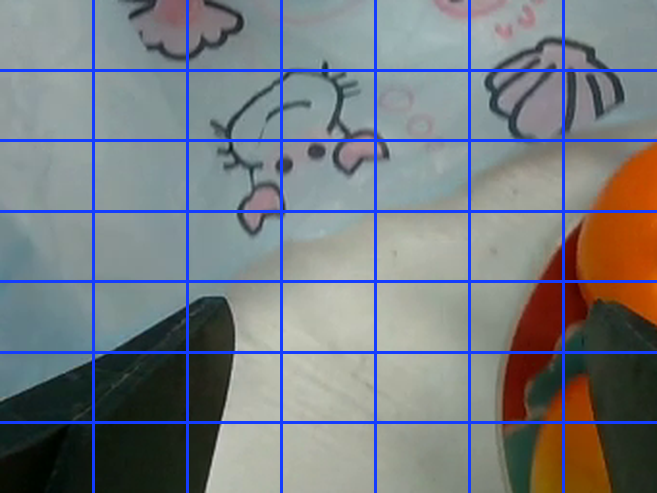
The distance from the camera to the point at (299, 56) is 30 centimetres.
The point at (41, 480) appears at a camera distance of 8 centimetres.
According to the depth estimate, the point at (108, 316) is 32 centimetres from the camera.
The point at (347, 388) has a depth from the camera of 31 centimetres.
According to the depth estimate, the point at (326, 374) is 31 centimetres from the camera.
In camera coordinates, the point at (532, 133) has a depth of 29 centimetres.
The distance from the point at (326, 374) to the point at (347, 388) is 1 centimetre.
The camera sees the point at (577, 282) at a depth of 27 centimetres.
